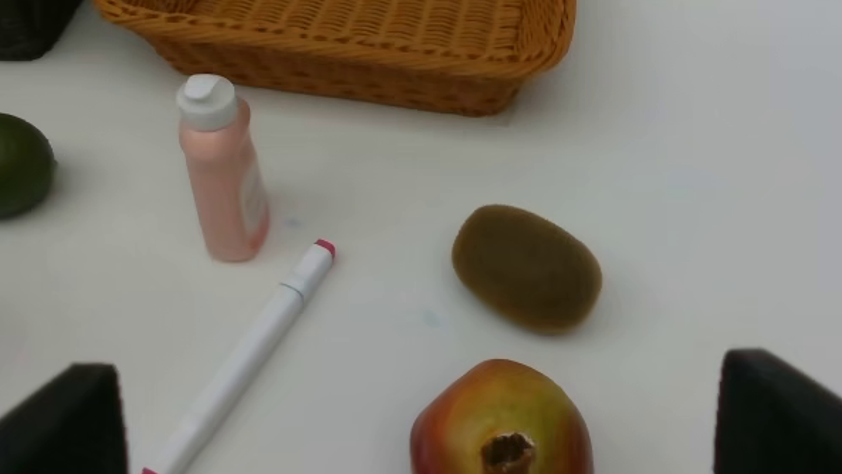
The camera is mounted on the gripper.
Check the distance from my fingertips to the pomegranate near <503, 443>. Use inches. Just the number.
8.7
